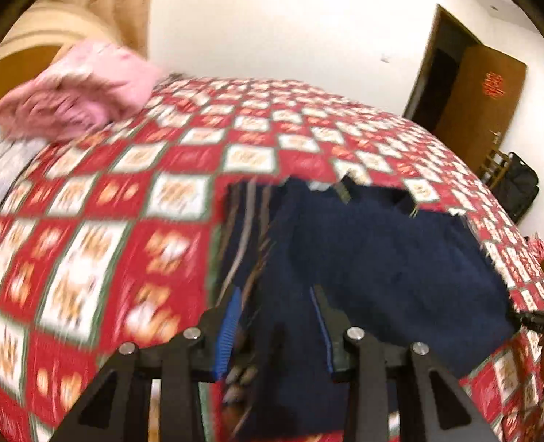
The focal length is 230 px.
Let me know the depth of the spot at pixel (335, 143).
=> The spot at pixel (335, 143) sits about 49.0 cm away.
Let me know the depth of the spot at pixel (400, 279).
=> The spot at pixel (400, 279) sits about 20.3 cm away.
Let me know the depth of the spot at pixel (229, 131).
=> The spot at pixel (229, 131) sits about 43.6 cm away.
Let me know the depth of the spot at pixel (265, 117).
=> The spot at pixel (265, 117) sits about 53.9 cm away.
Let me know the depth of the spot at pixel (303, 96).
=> The spot at pixel (303, 96) sits about 84.2 cm away.
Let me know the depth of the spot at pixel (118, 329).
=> The spot at pixel (118, 329) sits about 13.9 cm away.
